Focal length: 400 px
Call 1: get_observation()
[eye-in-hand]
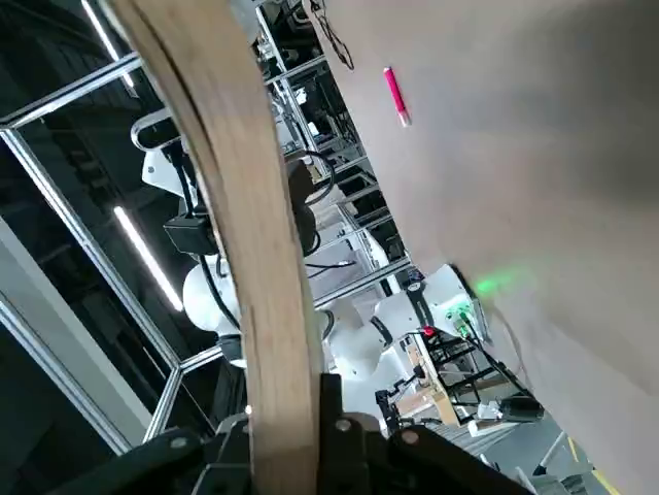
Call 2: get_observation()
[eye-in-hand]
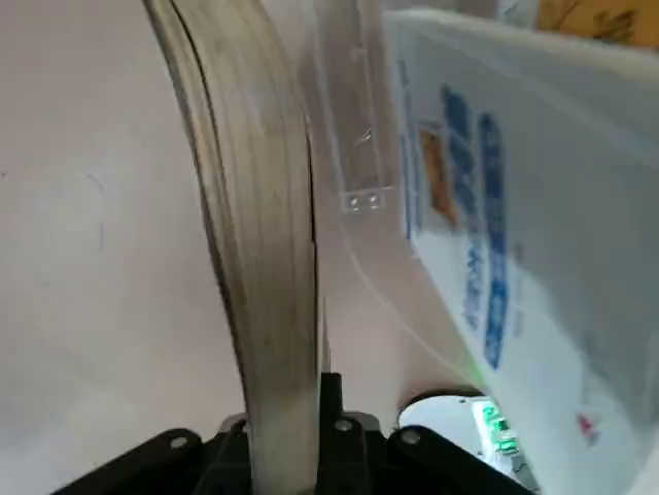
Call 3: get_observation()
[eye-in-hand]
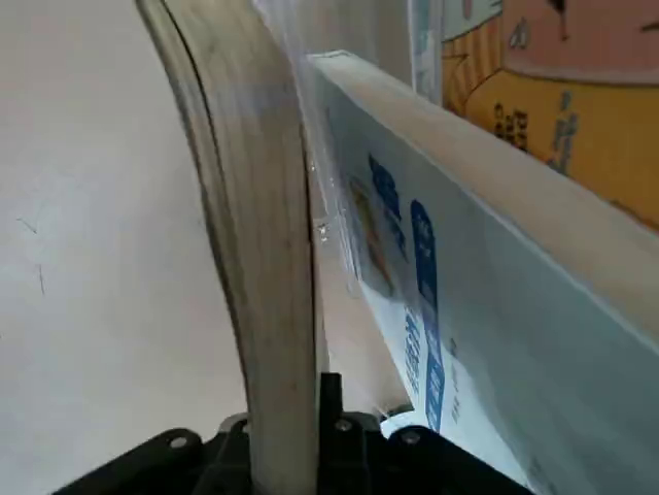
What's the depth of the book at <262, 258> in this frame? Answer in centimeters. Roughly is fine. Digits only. 8
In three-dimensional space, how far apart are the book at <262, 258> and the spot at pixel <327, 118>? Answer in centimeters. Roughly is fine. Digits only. 16
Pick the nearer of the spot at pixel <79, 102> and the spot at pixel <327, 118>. spot at pixel <327, 118>
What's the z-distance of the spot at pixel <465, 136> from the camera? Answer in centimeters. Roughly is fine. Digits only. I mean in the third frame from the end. 64
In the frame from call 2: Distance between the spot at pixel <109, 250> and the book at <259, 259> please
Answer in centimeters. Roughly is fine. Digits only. 48
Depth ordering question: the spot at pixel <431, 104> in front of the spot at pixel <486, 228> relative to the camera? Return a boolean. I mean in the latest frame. false
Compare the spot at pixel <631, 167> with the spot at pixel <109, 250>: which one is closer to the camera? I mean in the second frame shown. spot at pixel <631, 167>
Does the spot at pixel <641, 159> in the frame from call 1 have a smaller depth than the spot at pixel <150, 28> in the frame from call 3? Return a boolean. false
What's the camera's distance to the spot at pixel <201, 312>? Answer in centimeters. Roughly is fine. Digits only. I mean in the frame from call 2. 54
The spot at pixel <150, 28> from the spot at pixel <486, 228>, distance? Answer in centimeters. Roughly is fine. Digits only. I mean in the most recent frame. 8
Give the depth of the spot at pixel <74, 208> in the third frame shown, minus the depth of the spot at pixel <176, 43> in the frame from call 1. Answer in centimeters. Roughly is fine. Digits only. 31
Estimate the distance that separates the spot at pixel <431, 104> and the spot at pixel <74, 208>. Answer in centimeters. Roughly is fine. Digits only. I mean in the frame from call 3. 38
